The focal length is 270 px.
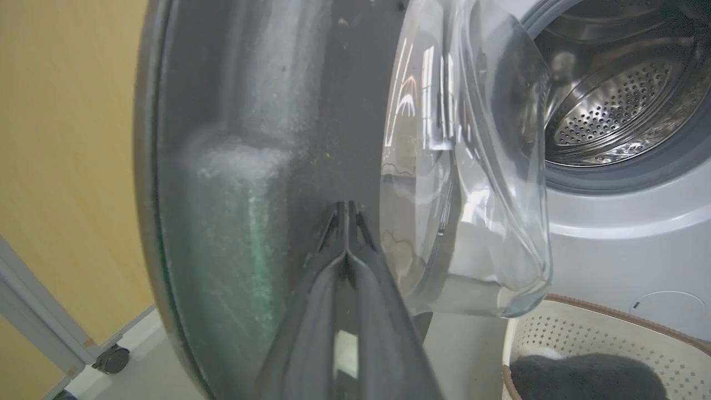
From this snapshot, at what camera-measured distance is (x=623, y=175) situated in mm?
420

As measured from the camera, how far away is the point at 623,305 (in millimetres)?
497

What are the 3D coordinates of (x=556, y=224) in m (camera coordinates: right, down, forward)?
(0.387, 0.060, 0.492)

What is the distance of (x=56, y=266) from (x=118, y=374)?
0.361 m

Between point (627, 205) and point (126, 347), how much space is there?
3.680ft

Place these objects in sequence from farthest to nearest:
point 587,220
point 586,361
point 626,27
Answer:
point 626,27
point 587,220
point 586,361

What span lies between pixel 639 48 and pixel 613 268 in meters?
0.508

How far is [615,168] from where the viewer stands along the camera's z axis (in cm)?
43.4

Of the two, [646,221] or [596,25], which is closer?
[646,221]

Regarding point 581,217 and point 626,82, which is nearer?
point 581,217

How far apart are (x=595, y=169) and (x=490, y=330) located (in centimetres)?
38.6

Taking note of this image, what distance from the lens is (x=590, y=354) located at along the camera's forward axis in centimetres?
41.8

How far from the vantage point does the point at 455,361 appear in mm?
537

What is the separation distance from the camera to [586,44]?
0.619 metres

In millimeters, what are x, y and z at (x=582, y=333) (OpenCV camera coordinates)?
(413, 251, 454)

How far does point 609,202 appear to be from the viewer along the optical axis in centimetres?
44.0

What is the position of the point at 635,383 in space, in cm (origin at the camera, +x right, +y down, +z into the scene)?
(41.0, 27.5, 35.0)

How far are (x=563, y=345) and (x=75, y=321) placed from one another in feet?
2.913

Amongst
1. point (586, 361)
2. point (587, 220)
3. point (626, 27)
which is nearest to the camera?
point (586, 361)

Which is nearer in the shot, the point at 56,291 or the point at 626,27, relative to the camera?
the point at 56,291

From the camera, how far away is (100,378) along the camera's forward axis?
589 mm

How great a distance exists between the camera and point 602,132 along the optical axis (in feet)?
2.115

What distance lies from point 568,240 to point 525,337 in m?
0.199
